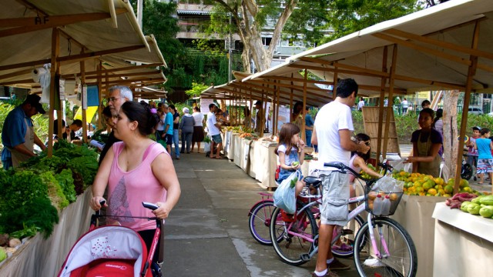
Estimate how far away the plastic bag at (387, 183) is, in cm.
479.3
